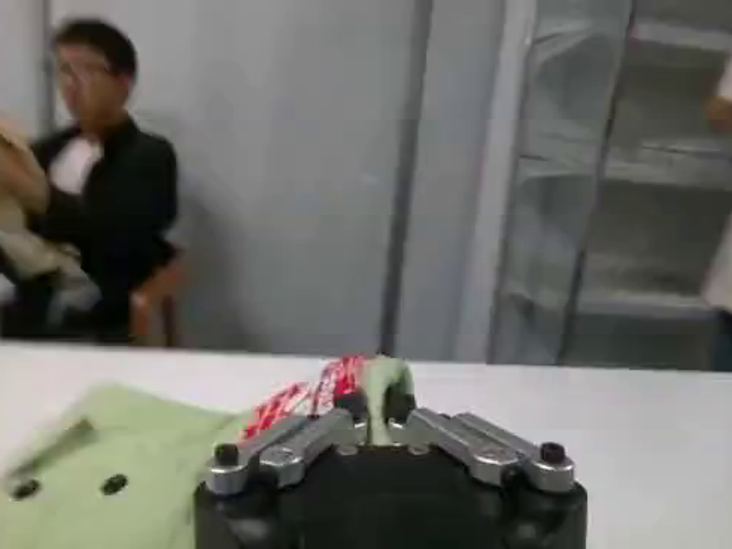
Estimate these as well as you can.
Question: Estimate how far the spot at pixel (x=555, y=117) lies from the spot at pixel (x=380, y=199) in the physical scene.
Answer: 0.69 meters.

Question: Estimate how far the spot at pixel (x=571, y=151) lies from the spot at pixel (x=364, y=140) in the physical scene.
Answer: 0.77 meters.

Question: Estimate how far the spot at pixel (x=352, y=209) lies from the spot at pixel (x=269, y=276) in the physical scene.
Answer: 0.41 meters.

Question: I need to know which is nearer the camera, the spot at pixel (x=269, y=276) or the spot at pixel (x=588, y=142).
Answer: The spot at pixel (x=588, y=142).

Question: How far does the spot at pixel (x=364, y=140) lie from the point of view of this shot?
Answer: 1.82 meters.

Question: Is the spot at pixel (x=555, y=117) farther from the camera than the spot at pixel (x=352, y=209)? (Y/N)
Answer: N.

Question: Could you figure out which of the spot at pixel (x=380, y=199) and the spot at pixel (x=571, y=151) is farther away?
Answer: The spot at pixel (x=380, y=199).

